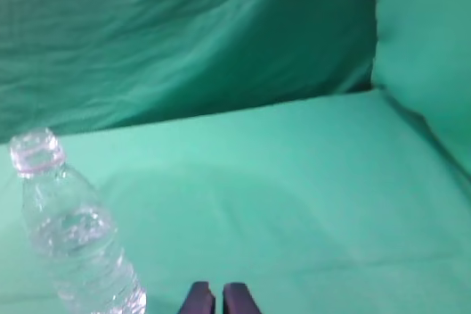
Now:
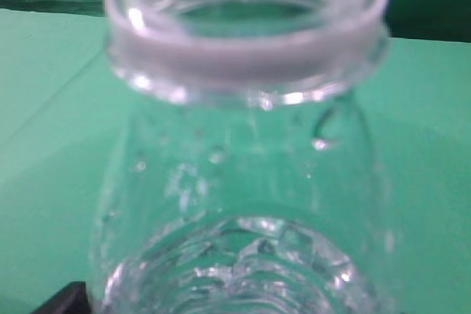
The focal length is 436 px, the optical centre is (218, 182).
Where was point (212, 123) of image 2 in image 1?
[95, 187]
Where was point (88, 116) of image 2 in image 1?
[18, 201]
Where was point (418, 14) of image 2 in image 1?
[216, 95]
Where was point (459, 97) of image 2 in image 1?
[233, 141]
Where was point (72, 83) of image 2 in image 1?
[3, 184]
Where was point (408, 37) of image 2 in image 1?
[216, 109]
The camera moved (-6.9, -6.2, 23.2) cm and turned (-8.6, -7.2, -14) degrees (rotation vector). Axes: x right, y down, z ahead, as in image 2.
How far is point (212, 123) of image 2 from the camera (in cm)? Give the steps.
Same point in image 1: (95, 187)
Lens distortion: small
Without the rotation = (95, 187) rotated by (8.6, 7.2, 14) degrees = (161, 99)
Parallax in x = 161 - 212 = -51 px
Pixels from centre = 161 - 218 = -57 px
Depth = (focal length * move right - pixels from centre * move ahead) / parallax = (436 * (-6.9) - (-57) * 23.2) / (-51) = (-3008.4 - (-1322.4)) / (-51) = -1686 / (-51) = 33.1 cm
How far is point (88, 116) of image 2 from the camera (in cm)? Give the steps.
Same point in image 1: (18, 201)
Lens distortion: small
Without the rotation = (18, 201) rotated by (8.6, 7.2, 14) degrees = (88, 96)
Parallax in y = 96 - 116 = -20 px
Pixels from centre = 96 - 182 = -86 px
Depth = (focal length * move down - pixels from centre * move ahead) / parallax = (436 * (-6.2) - (-86) * 23.2) / (-20) = (-2703.2 - (-1995.2)) / (-20) = -708 / (-20) = 35.4 cm
